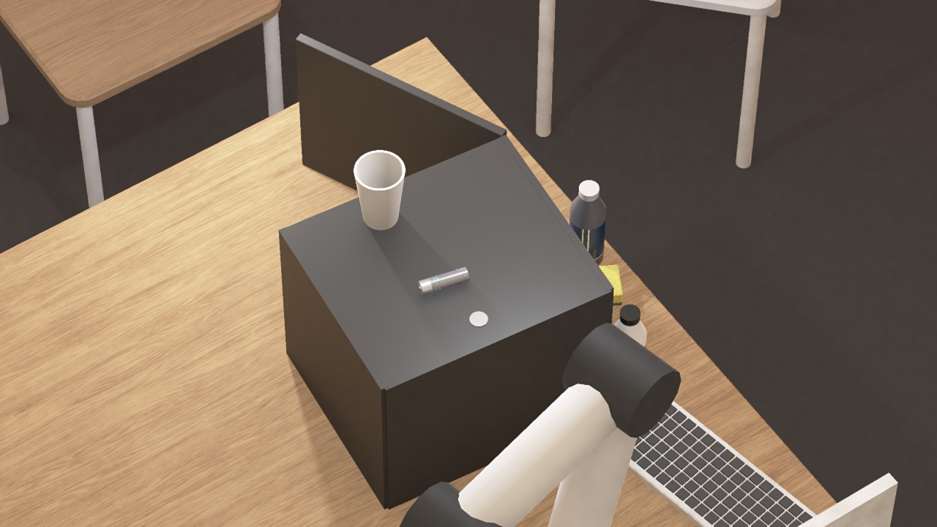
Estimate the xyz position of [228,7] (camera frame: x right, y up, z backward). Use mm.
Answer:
(-422, 450, -6221)

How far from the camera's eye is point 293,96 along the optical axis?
6698mm

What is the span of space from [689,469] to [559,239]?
0.396m

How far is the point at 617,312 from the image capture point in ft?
17.388

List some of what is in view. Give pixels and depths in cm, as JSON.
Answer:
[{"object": "keyboard", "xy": [710, 477], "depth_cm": 510.4}, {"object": "coin", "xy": [478, 319], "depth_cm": 491.7}]

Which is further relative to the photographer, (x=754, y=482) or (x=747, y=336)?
(x=747, y=336)

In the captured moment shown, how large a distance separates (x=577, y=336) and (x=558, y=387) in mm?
111

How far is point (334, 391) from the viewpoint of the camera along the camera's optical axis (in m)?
5.081

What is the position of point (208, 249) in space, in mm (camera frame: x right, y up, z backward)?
(-395, 21, -5368)

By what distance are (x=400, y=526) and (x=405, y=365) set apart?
1.245 feet

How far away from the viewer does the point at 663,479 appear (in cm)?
509.9

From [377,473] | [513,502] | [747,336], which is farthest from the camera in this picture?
[747,336]

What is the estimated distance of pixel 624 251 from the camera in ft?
21.253

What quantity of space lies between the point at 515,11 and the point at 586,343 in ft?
7.702

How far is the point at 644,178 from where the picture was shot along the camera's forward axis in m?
6.580

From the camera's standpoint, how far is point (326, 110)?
17.461 ft

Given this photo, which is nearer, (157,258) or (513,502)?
(513,502)

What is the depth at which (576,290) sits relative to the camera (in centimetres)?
495.0
